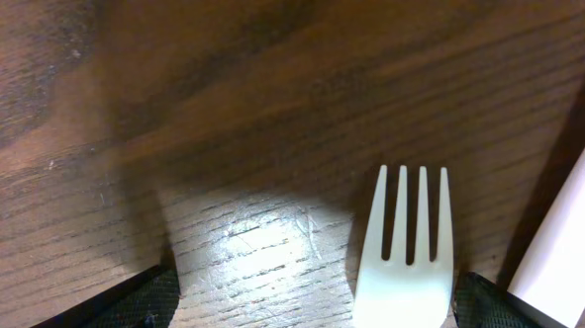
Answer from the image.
If fog creeps into the image from the top edge, which of the white handle at (584, 217) or the white fork at (404, 294) is swallowed first?
Answer: The white handle.
From the middle of the image, which direction, right or left, should a sideways sweep go so that it reaches the border having never met the white fork at (404, 294)?
Answer: Left.
If I drag the white fork at (404, 294) straight away from the white handle at (584, 217), which way does it move in the image, right or left?
Answer: Left.
After mirroring the image left-to-right, on which side of the gripper, left or right, would the white handle at (584, 217) sit?
Answer: Left.
